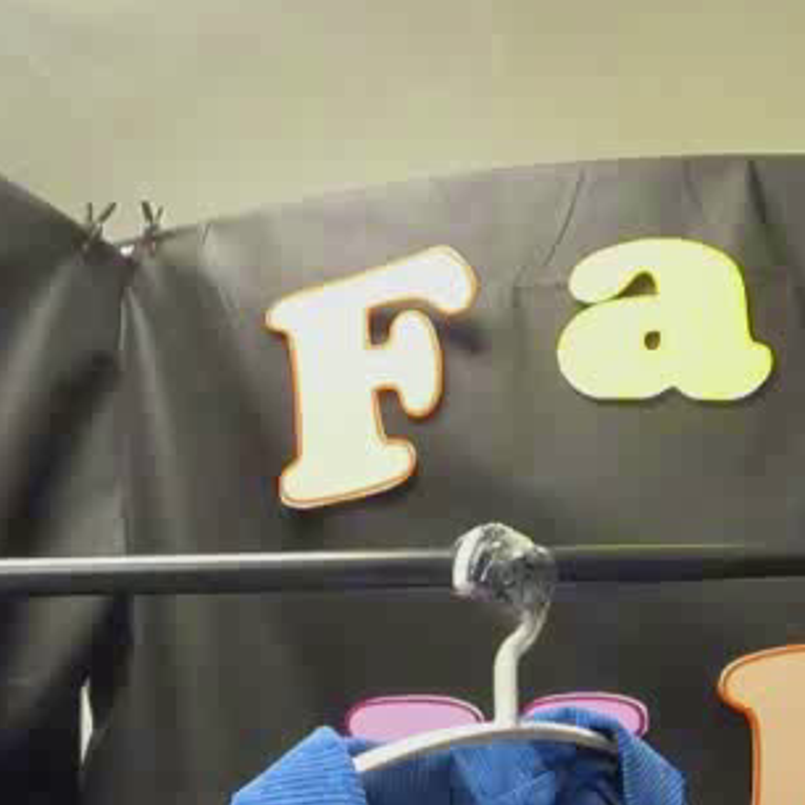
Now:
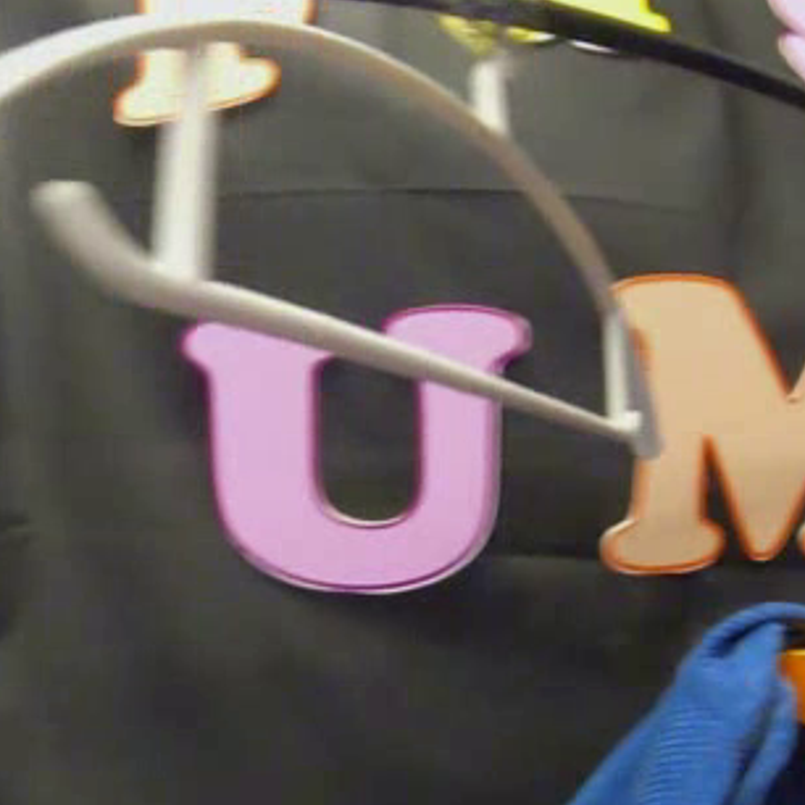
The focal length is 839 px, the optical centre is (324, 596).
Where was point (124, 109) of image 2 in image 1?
[288, 488]
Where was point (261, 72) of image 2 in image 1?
[402, 454]
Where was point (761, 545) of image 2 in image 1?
out of view
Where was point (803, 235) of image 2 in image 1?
out of view
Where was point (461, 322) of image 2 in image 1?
[585, 710]
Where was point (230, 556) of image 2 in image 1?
out of view
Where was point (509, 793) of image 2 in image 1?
out of view
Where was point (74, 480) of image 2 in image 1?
out of view
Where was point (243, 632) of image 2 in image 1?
out of view
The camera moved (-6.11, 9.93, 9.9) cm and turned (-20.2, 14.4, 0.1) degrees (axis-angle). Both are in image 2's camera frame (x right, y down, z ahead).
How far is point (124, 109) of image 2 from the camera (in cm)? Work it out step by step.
Match in image 1: (288, 488)
Lens distortion: too large to triangulate
Depth: about 68.1 cm
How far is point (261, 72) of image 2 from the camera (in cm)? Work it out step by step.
Match in image 1: (402, 454)
Lens distortion: too large to triangulate
Depth: about 65.2 cm
